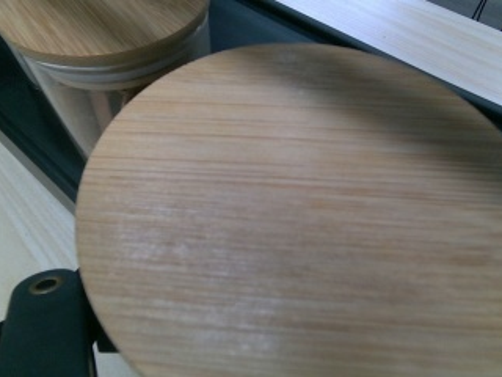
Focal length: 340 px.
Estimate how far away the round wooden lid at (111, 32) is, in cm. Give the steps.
Real span ≈ 5.5 cm
Opposite edges: (0, 32), (192, 32)
Span in pixels = 192 - 0 = 192 px
Distance = focal length * real span / span in pixels = 340 * 5.5 / 192 = 9.7 cm
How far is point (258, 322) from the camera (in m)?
0.049
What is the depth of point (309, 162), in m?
0.061
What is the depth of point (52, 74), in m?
0.103
